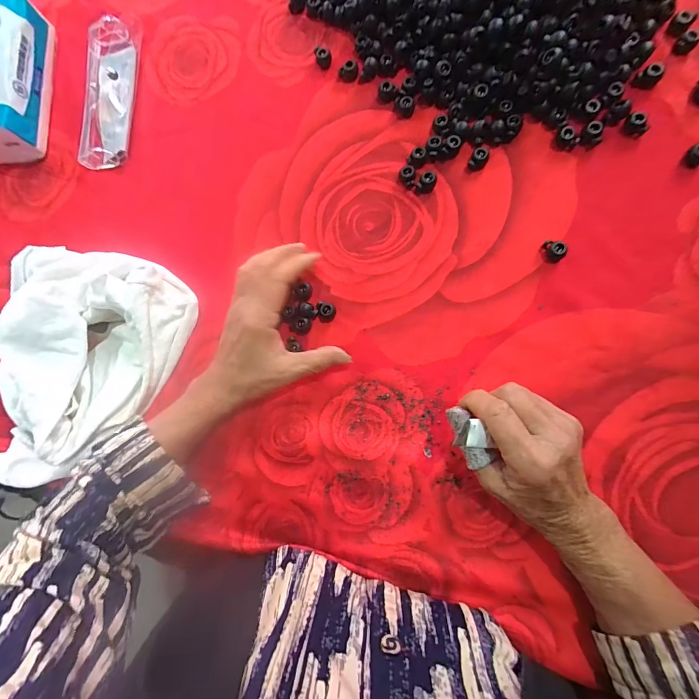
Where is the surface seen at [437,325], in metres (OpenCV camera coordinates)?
(0.078, -0.021, 0.324)

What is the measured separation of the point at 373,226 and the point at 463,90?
0.463 feet

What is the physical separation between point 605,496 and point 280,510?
0.876 ft

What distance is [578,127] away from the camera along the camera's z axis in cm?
31.4

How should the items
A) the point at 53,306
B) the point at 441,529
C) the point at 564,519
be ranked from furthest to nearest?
1. the point at 53,306
2. the point at 441,529
3. the point at 564,519

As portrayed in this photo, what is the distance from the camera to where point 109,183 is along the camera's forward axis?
389 mm

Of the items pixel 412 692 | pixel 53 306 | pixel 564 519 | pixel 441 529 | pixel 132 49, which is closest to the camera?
pixel 412 692

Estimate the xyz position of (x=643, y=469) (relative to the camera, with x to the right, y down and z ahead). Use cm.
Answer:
(22.6, 9.2, 28.0)

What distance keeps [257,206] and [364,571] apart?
34.7 centimetres

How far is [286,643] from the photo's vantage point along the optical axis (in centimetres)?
21.2

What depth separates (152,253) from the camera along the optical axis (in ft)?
1.26

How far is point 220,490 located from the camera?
335mm

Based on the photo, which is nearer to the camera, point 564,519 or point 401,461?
point 564,519

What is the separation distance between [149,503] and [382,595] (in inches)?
7.56

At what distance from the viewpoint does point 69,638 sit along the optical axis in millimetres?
219

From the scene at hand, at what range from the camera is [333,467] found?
32.3cm

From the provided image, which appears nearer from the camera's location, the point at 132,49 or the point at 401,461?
the point at 401,461

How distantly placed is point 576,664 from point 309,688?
0.696ft

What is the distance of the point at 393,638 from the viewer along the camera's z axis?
22.3 centimetres

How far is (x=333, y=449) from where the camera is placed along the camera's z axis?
1.063 feet

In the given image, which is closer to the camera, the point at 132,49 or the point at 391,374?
the point at 391,374

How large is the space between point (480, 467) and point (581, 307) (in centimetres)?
15.8

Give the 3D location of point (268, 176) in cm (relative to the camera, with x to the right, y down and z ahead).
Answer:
(-8.1, -17.2, 36.2)
